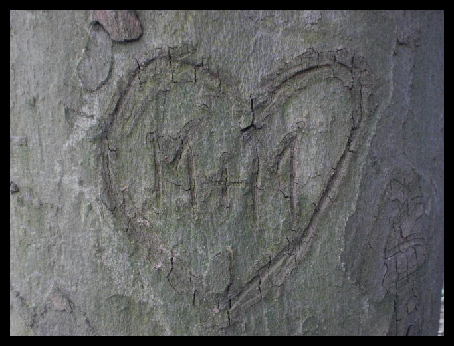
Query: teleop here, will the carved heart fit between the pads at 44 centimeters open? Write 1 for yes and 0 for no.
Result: 1
